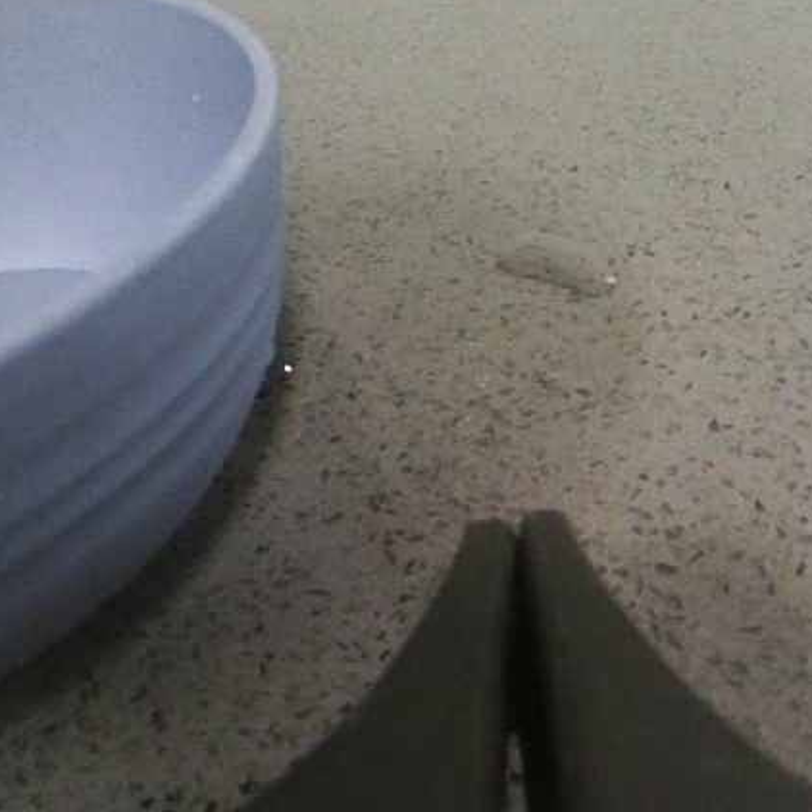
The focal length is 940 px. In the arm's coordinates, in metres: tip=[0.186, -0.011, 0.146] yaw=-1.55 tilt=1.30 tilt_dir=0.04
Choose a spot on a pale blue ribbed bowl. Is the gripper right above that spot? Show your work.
Pale blue ribbed bowl: at (54, 312)
Spot straight below the gripper: (546, 722)
Offset right in the picture ≈ -0.044 m
Offset up in the picture ≈ 0.003 m
Picture right, in the arm's axes = (cos(yaw), sin(yaw)) = (cos(-1.55), sin(-1.55)) = (0.021, -1.000)
Picture up, in the arm's axes = (-sin(yaw), cos(yaw)) = (1.000, 0.021)
Move = offset right × picture right + offset up × picture up = -0.044 × (0.021, -1.000) + 0.003 × (1.000, 0.021) = (0.002, 0.044) m
Goal = tip + move = (0.186, -0.011) + (0.002, 0.044) = (0.188, 0.033) m
Length of the move = √(0.002² + 0.044²) = 0.044 m
Lined up (within 0.02 m)? 0.044 ≥ 0.02, so no
